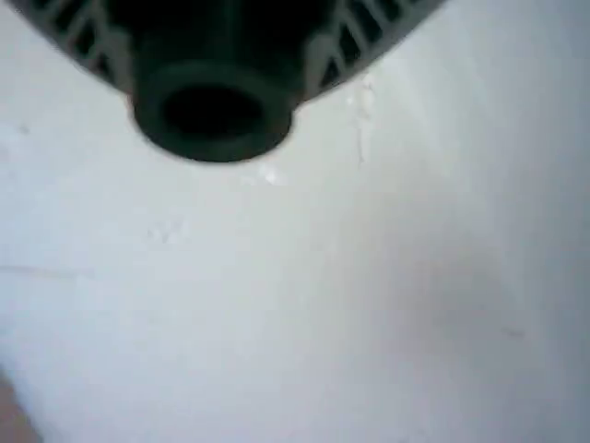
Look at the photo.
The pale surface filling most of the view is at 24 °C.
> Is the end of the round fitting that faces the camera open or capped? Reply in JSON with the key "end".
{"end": "open"}
> Please tell me the depth of the white sheet at [388, 295] as seen from the camera. Answer in m. No need to be exact. Leave out the unit.
0.25
> How far into the scene is the spot at pixel [351, 298], counting from the camera, in m? No need to be exact. Leave out the unit.
0.25
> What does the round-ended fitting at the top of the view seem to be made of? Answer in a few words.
Plastic or rubber, it seems
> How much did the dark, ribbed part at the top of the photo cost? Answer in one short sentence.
I can't tell its cost from the photo.
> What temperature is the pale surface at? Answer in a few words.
24 °C
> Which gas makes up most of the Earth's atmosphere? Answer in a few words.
Nitrogen
